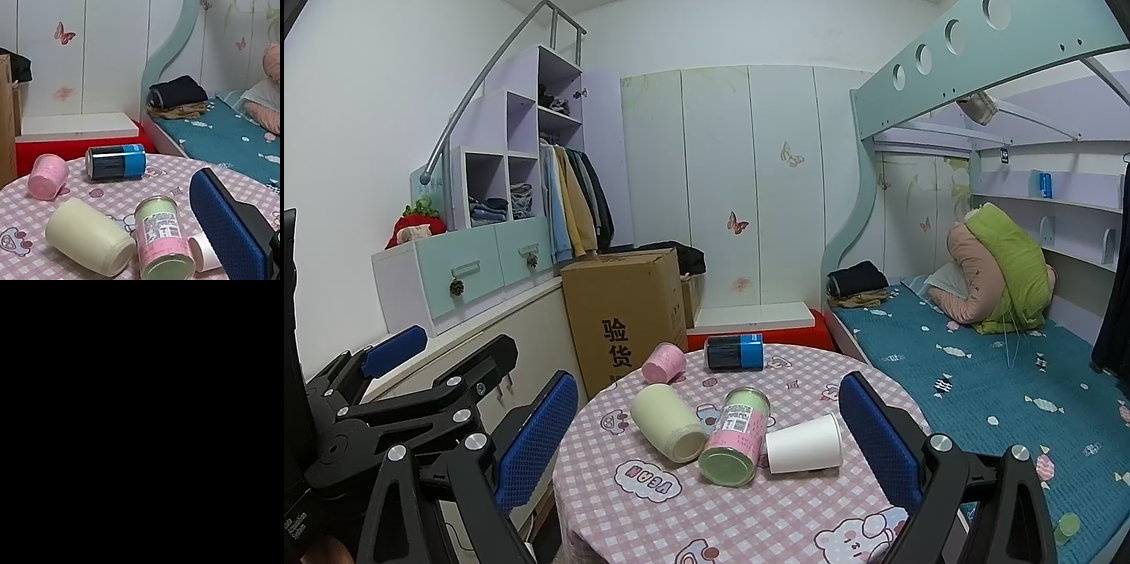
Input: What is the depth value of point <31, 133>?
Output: ~1.61 meters
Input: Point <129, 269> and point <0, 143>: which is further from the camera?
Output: Point <0, 143>
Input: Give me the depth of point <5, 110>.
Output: ~1.18 meters
